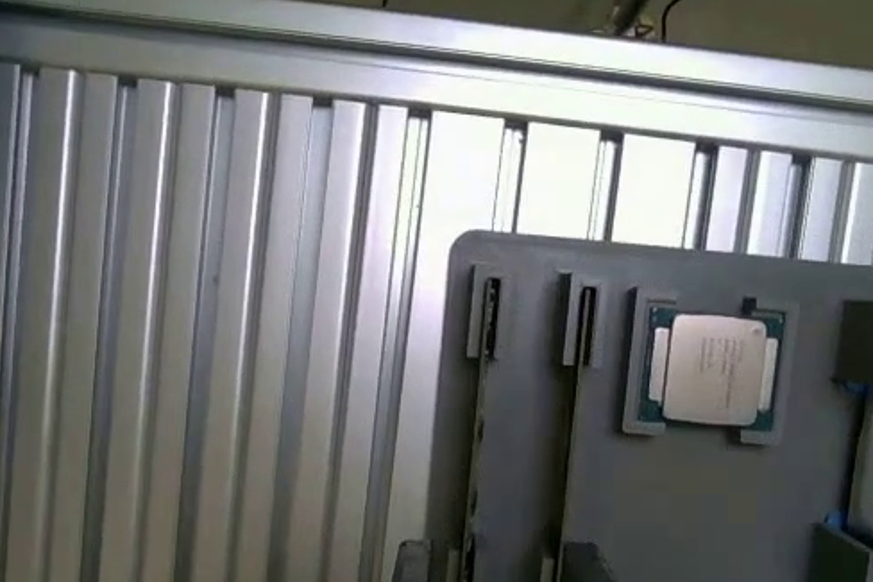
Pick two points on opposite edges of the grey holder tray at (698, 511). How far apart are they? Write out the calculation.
Actual span ≈ 17.3 cm
Opposite edges: (435, 432), (849, 469)
Span in the image = √((849 - 435)² + (469 - 432)²) = 416 px
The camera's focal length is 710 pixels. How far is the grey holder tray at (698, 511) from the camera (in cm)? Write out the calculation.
Distance = focal length × actual span / span in the image = 710 × 17.3 / 416 = 29.5 cm
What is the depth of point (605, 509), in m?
0.29
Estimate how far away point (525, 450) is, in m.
0.29
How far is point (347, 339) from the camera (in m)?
0.30
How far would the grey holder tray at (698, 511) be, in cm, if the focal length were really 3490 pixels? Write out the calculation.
Distance = focal length × actual span / span in the image = 3490 × 17.3 / 416 = 145.1 cm
